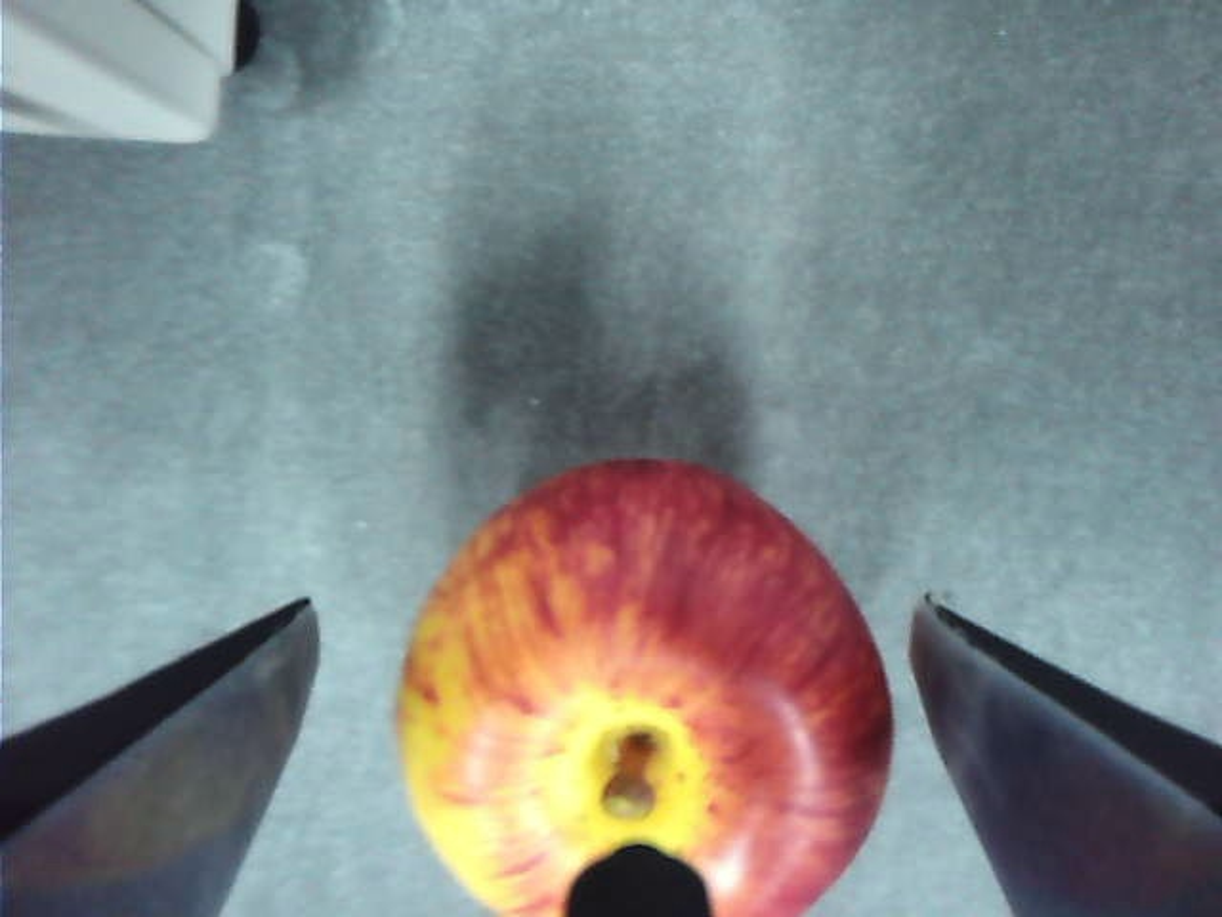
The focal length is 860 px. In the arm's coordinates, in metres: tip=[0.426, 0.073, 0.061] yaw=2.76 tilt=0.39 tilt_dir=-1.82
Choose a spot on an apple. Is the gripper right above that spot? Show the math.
Apple: pixel (648, 688)
Where the gripper would land: (625, 621)
Gap right in the picture: about 0.004 m
Gap up in the picture: about -0.005 m
Picture right, in the arm's axes = (cos(yaw), sin(yaw)) = (cos(2.76), sin(2.76)) = (-0.928, 0.372)
Picture up, in the arm's axes = (-sin(yaw), cos(yaw)) = (-0.372, -0.928)
Move = gap right * picture right + gap up * picture up = 0.004 * (-0.928, 0.372) + (-0.005) * (-0.372, -0.928) = (-0.002, 0.006) m
Goal = tip + move = (0.426, 0.073) + (-0.002, 0.006) = (0.424, 0.079) m
Distance to move = sqrt((-0.002)^2 + 0.006^2) = 0.006 m
Lined up (within 0.02 m)? 0.006 < 0.02, so yes
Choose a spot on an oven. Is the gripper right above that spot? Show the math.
Oven: pixel (115, 67)
Where the gripper would land: (625, 621)
Gap right in the picture: about -0.072 m
Gap up in the picture: about 0.079 m
Picture right, in the arm's axes = (cos(yaw), sin(yaw)) = (cos(2.76), sin(2.76)) = (-0.928, 0.372)
Picture up, in the arm's axes = (-sin(yaw), cos(yaw)) = (-0.372, -0.928)
Move = gap right * picture right + gap up * picture up = -0.072 * (-0.928, 0.372) + 0.079 * (-0.372, -0.928) = (0.037, -0.100) m
Goal = tip + move = (0.426, 0.073) + (0.037, -0.100) = (0.463, -0.027) m
Distance to move = sqrt(0.037^2 + (-0.100)^2) = 0.107 m
Lined up (within 0.02 m)? 0.107 >= 0.02, so no
